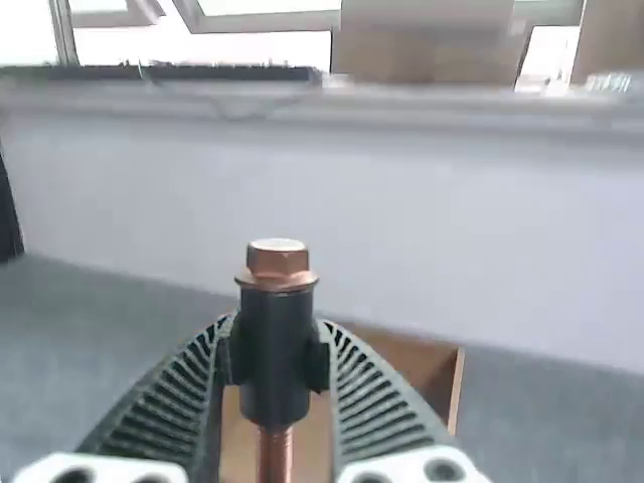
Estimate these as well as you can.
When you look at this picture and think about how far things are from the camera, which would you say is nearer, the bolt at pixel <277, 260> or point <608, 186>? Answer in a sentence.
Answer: Comparing the bolt at pixel <277, 260> with point <608, 186>, the nearer to the camera is the bolt at pixel <277, 260>.
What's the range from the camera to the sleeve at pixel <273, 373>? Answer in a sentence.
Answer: From the viewpoint of this photo, the sleeve at pixel <273, 373> is 11.6 cm away.
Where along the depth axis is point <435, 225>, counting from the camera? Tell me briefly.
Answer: Point <435, 225> is at a depth of 50.5 cm.
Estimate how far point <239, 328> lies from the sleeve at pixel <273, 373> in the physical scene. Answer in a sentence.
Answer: From the sleeve at pixel <273, 373> to point <239, 328> it is 1.4 cm.
